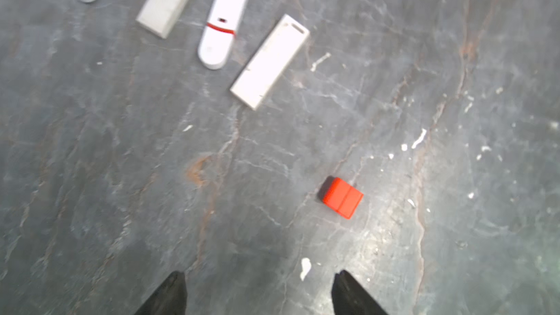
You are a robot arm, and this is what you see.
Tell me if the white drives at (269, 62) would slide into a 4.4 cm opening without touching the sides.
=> Yes.
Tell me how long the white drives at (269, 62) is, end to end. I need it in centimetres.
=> About 5.7 cm.
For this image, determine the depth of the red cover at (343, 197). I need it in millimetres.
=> I'd estimate 129 mm.
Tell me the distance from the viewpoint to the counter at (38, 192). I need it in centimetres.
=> The counter at (38, 192) sits about 14.3 cm away.
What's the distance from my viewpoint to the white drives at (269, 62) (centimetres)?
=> I'd say 13.9 cm.
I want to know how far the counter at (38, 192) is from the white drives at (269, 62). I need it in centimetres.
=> About 16.2 cm, straight-line.
